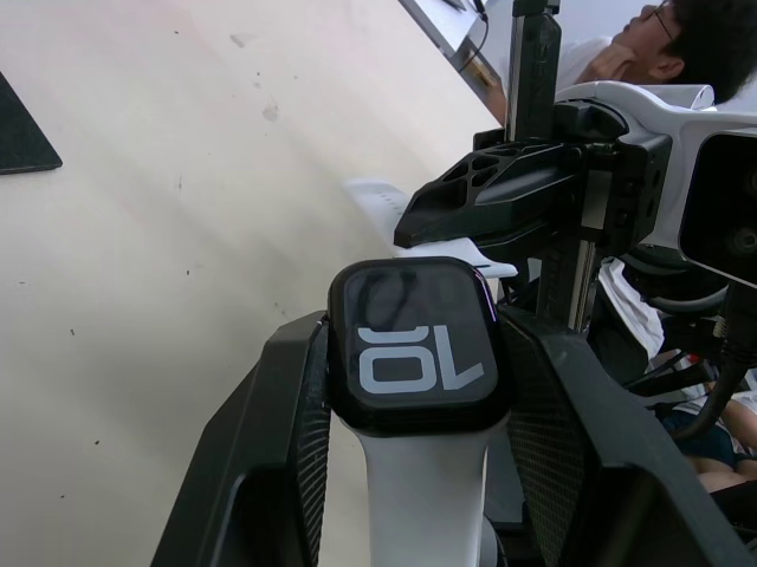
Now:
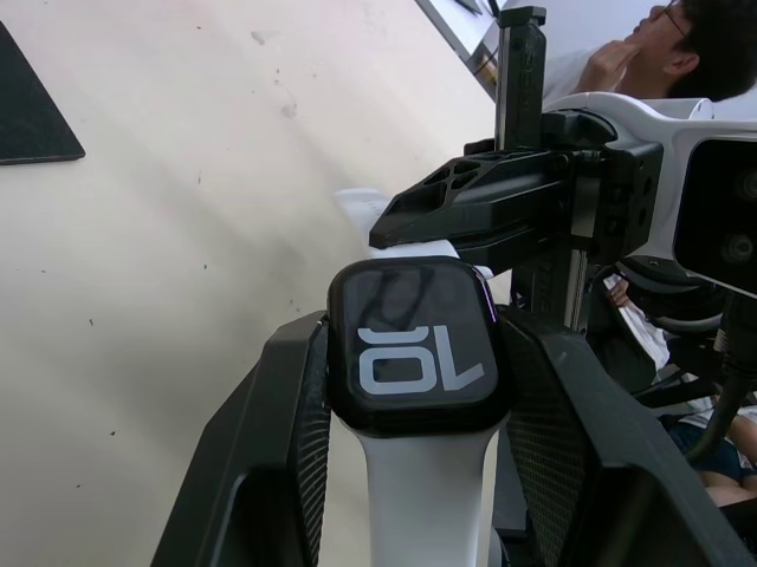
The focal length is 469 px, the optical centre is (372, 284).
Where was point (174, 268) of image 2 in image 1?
[157, 277]
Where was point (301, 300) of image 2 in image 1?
[286, 303]
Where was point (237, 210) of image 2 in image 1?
[221, 216]
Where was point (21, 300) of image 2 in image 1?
out of view
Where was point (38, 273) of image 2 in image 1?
[15, 286]
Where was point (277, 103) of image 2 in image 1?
[260, 106]
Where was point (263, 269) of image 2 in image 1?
[249, 275]
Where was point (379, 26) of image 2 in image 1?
[362, 26]
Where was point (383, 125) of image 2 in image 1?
[369, 125]
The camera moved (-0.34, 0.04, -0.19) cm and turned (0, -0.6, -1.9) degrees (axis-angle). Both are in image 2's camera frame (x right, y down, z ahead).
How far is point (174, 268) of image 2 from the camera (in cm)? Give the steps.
Same point in image 1: (157, 277)
Lens distortion: small
Without the rotation = (157, 277) rotated by (0, 0.6, 1.9) degrees = (163, 270)
Disparity in x = 163 - 174 = -11 px
Pixels from centre = 163 - 372 = -209 px
Depth = (focal length * move right - pixels from centre * move ahead) / disparity = (469 * (-0.34) - (-209) * (-0.19)) / (-11) = (-159.46 - 39.71) / (-11) = -199.17 / (-11) = 18.1 cm
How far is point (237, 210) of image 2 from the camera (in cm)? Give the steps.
Same point in image 1: (221, 216)
Lens distortion: small
Without the rotation = (221, 216) rotated by (0, 0.6, 1.9) degrees = (229, 211)
Disparity in x = 229 - 237 = -8 px, too small to triangulate
Depth by eye ≈ 21.7 cm
